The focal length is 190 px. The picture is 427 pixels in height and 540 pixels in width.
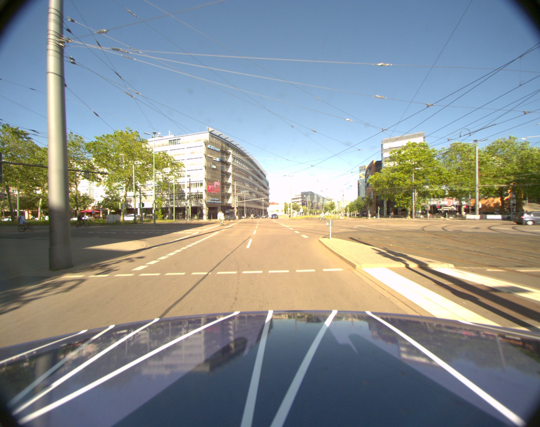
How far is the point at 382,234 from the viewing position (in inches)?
534

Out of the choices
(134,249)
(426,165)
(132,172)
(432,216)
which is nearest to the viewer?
(134,249)

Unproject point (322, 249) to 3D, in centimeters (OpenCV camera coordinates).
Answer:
(226, 149, 835)

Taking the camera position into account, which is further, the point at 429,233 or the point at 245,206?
the point at 245,206

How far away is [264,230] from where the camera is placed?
18.3m

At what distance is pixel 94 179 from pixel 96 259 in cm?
3018

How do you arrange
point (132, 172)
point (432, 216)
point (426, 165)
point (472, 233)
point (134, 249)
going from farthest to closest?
1. point (432, 216)
2. point (426, 165)
3. point (132, 172)
4. point (472, 233)
5. point (134, 249)

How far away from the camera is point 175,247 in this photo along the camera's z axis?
10211 mm

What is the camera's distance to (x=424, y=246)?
8775mm

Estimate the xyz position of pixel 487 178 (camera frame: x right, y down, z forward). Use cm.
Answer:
(5091, -872, 4455)

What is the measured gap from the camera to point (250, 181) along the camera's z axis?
74.9 metres

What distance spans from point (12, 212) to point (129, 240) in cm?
3382

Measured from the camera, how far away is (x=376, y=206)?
77.3m

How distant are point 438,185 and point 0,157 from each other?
7500 centimetres

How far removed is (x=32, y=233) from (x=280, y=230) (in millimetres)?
23515

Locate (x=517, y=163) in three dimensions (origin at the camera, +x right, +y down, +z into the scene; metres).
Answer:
(58.91, -12.51, 45.34)

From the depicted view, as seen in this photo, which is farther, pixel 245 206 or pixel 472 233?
pixel 245 206

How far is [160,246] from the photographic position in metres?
10.8

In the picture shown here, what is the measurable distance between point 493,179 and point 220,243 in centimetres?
6600

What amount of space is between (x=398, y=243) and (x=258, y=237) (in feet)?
26.8

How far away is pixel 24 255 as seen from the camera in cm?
831

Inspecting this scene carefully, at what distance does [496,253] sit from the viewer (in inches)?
284

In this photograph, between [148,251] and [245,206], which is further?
[245,206]
